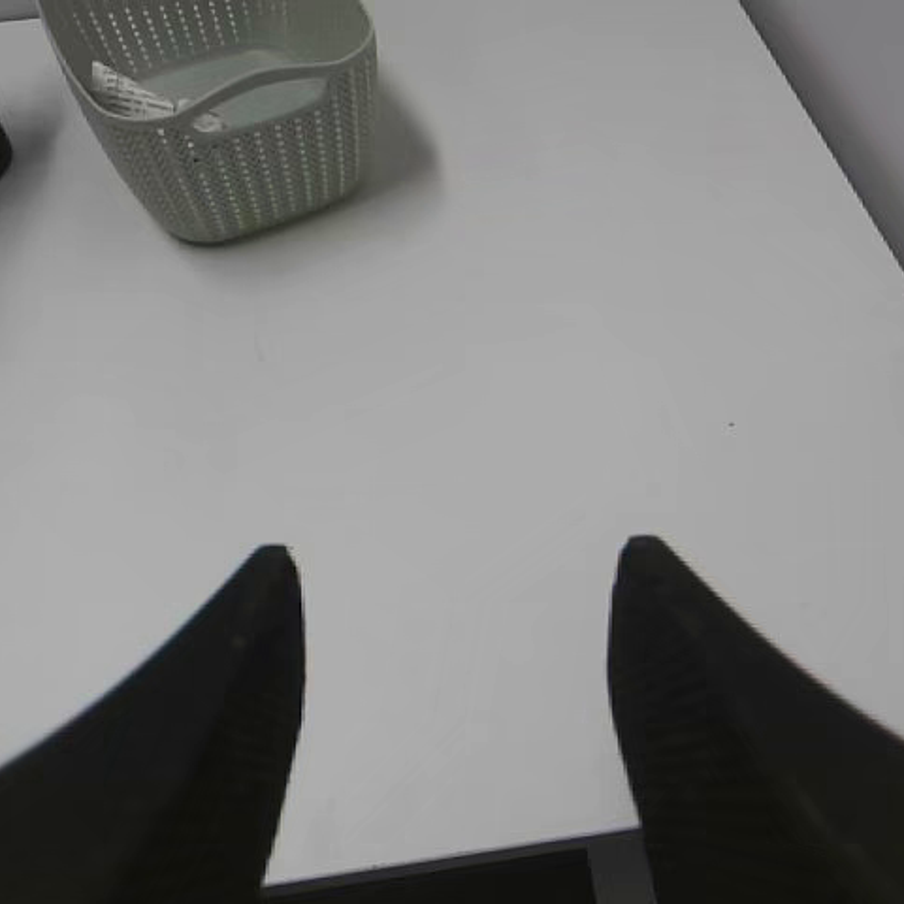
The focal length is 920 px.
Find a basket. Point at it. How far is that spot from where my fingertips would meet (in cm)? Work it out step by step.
Where the fingertips would meet: at (460, 611), depth ≈ 12.1 cm
Basket: at (283, 70), depth ≈ 43.7 cm
Ahead = object depth - fingertip depth = 43.7 - 12.1 = 31.6 cm
Right of the fingertips ≈ -8.6 cm
Down from the fingertips ≈ -18.9 cm
Total distance = sqrt(ahead^2 + right^2 + down^2) = sqrt(31.6^2 + (-8.6)^2 + (-18.9)^2) = 37.8 cm
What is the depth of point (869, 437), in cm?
40.4
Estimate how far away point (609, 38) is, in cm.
59.5
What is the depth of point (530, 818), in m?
0.318
